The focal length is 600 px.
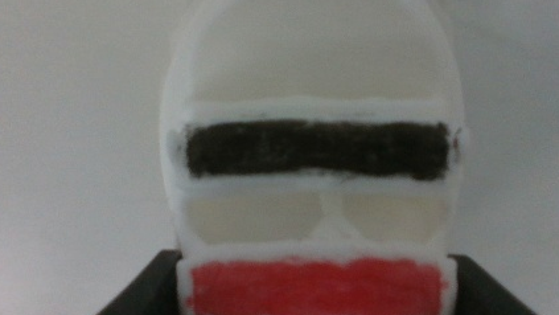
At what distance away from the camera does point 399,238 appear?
0.092 metres

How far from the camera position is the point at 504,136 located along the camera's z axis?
12.0cm

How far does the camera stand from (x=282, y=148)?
91 millimetres

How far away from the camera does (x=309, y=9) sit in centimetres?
9.6

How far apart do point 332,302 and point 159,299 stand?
28 mm

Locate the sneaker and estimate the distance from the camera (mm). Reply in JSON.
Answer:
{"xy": [315, 164], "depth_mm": 91}

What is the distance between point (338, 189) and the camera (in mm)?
91

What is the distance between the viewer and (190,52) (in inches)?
3.93

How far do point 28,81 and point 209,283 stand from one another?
0.190ft

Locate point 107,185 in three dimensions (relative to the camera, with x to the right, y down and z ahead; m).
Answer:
(-0.036, 0.006, 0.125)

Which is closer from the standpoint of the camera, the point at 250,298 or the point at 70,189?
the point at 250,298

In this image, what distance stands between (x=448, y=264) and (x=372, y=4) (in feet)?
0.167

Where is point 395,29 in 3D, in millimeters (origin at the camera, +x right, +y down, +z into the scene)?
(19, -21, 97)

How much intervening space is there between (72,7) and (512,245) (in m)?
0.102

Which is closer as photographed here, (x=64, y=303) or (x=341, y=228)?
(x=341, y=228)

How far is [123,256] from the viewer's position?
13.1 cm

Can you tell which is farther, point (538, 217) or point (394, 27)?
point (538, 217)

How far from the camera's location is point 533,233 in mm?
128
